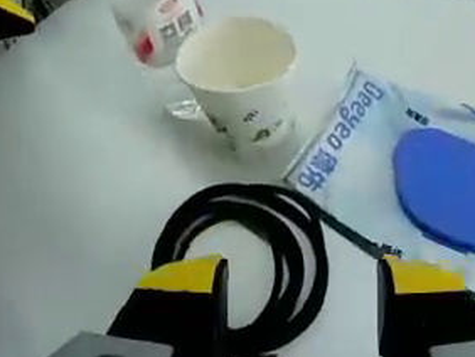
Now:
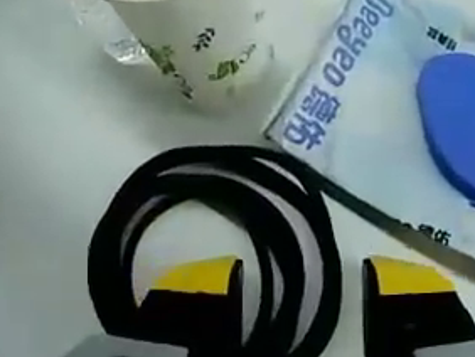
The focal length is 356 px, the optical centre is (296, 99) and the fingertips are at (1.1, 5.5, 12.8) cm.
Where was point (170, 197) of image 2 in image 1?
[214, 217]
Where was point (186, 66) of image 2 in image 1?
[235, 131]
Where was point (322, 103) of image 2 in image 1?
[325, 160]
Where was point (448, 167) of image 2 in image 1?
[409, 209]
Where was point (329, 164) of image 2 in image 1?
[326, 201]
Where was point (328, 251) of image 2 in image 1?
[320, 258]
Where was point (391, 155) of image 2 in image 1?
[370, 198]
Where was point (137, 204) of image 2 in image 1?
[188, 222]
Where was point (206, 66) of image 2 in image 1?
[249, 132]
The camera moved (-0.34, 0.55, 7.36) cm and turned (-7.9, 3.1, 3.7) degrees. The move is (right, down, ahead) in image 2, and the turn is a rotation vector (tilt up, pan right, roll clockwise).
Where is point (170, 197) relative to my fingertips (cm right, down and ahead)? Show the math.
In image 1: (214, 217)
Lens distortion: too large to triangulate
Depth ≈ 14.9 cm
Right of the camera ≈ -5.7 cm
Down from the camera ≈ 4.5 cm
From the fingertips = (right, down, depth) - fingertips = (-5.7, 4.5, 14.9) - (1.1, 5.5, 12.8) = (-6.8, -1.0, 2.1) cm
Between the fingers? no
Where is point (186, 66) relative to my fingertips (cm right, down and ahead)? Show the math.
In image 1: (235, 131)
Lens distortion: too large to triangulate
Depth ≈ 13.9 cm
Right of the camera ≈ -4.5 cm
Down from the camera ≈ -1.3 cm
From the fingertips = (right, down, depth) - fingertips = (-4.5, -1.3, 13.9) - (1.1, 5.5, 12.8) = (-5.6, -6.8, 1.1) cm
Between the fingers? no
